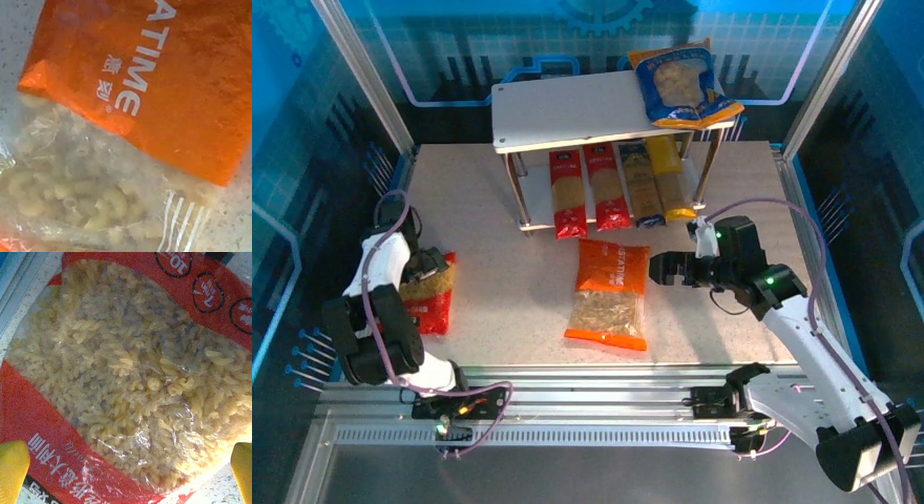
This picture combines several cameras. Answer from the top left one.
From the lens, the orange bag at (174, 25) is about 26cm away.
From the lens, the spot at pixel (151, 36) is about 26cm away.
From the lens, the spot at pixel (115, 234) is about 28cm away.
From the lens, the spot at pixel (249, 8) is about 25cm away.
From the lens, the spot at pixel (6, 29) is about 39cm away.
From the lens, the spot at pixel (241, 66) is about 25cm away.
